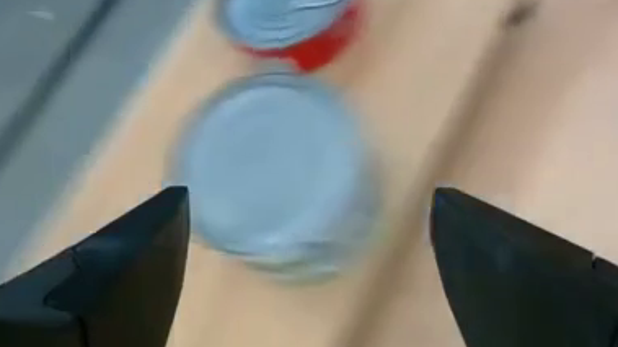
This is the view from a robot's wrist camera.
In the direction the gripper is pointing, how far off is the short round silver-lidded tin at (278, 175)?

98 mm

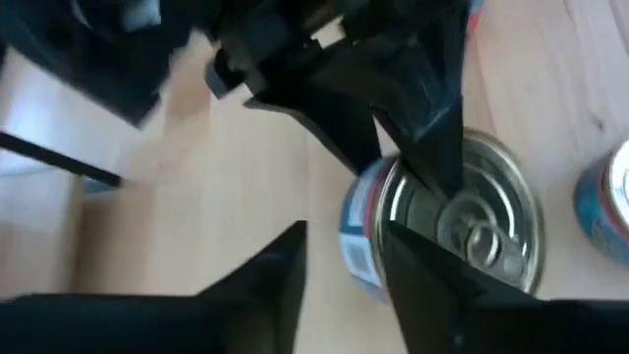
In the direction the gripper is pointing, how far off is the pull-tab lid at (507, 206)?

29 mm

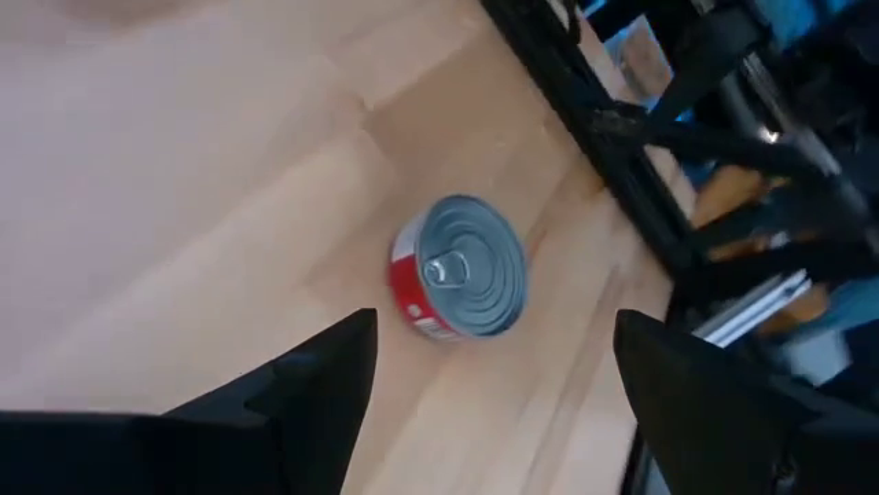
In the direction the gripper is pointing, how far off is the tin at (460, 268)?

142 mm

